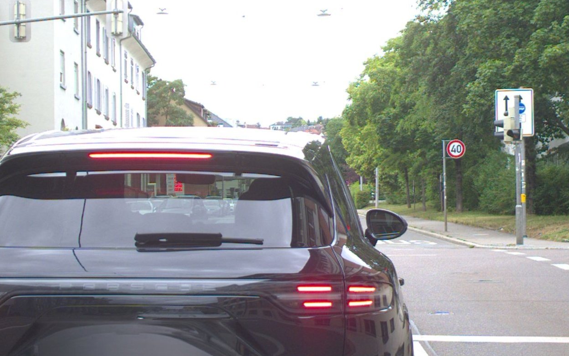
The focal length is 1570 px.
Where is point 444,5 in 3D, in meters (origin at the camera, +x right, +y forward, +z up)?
(5.45, 53.20, 5.83)

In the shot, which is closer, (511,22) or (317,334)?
(317,334)

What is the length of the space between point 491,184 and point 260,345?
6795 cm

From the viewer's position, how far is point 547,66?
42.2m

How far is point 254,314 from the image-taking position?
535 centimetres

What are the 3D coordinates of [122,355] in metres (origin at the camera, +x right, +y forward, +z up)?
(-0.55, 5.34, -0.60)

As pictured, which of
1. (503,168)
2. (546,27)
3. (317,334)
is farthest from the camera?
(503,168)

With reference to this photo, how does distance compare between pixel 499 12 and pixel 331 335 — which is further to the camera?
pixel 499 12

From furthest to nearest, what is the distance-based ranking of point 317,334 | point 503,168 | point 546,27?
point 503,168, point 546,27, point 317,334

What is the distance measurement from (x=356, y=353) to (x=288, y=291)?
331mm

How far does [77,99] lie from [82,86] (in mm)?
1909

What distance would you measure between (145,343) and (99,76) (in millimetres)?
73224

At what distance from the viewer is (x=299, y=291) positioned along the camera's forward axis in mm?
5390

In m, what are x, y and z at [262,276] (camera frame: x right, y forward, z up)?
(-0.07, 5.33, -0.33)

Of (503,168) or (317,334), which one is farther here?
(503,168)

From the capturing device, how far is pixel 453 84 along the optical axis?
57.2 metres

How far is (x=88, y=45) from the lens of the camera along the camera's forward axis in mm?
74311

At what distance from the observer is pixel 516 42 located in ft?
143

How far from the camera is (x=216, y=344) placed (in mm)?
5306

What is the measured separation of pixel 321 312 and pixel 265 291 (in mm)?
219

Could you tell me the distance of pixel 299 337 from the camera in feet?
17.5

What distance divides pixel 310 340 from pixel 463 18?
48.3 meters

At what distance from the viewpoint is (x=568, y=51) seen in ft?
132
